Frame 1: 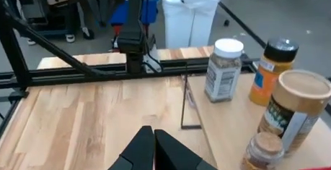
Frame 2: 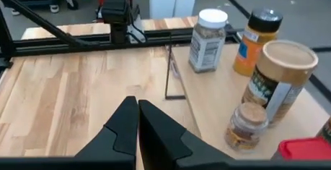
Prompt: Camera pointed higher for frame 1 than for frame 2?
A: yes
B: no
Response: A: yes

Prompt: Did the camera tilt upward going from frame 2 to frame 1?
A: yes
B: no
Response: A: yes

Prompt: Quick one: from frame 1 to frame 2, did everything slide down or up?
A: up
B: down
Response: A: up

